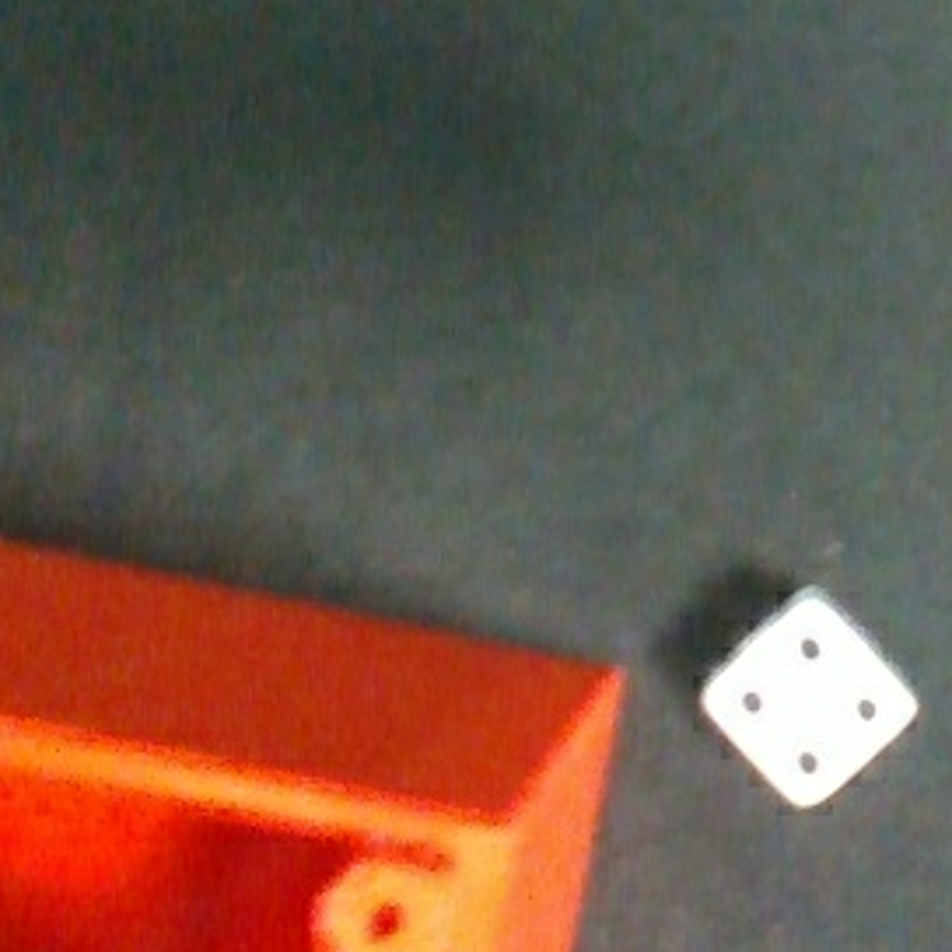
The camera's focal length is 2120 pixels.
What horizontal direction, left or right, takes the red pot at pixel <113, 890> to the white die in this picture?
Answer: right
Can you tell me if the white die is too wide for a gripper that opens to 3 centimetres? True or false?
Answer: false
Toward the white die, does the red pot at pixel <113, 890> need to move up or down in the image?
Answer: up
